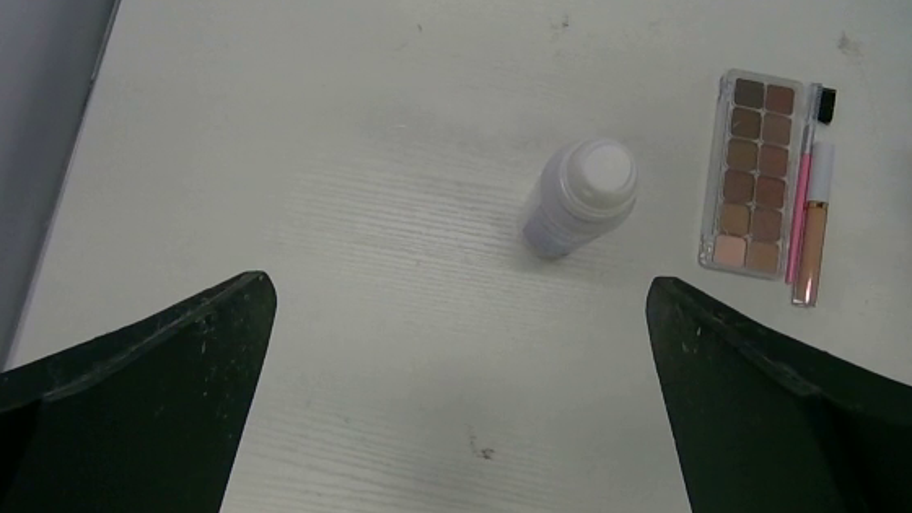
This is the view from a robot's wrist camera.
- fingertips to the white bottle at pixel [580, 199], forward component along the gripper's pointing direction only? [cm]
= 8.3
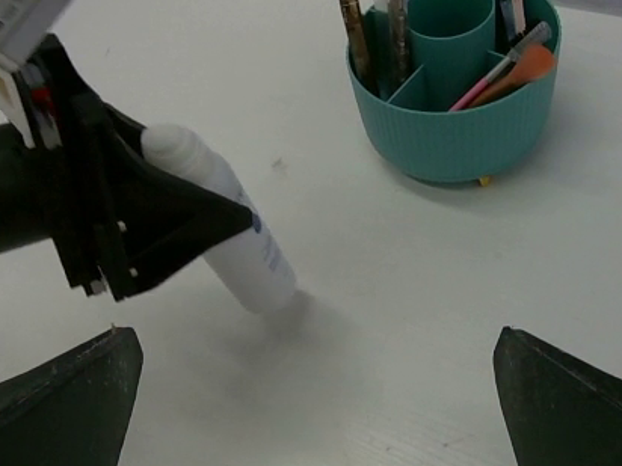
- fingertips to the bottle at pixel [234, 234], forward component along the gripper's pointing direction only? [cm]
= 14.0
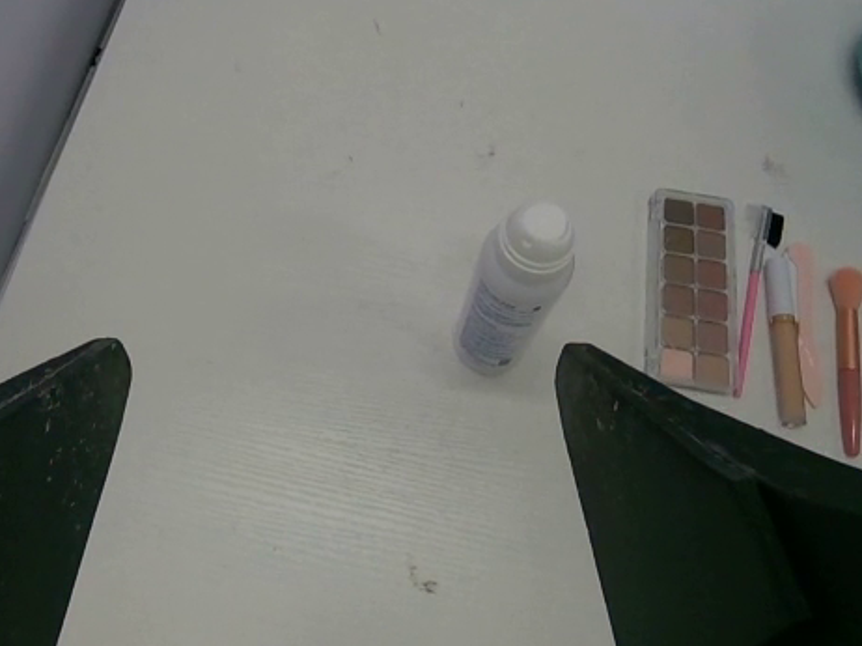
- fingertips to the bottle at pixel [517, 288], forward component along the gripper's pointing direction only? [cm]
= 11.3
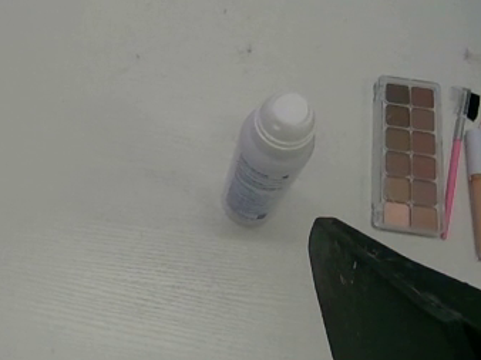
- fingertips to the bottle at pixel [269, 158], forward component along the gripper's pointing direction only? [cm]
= 11.0
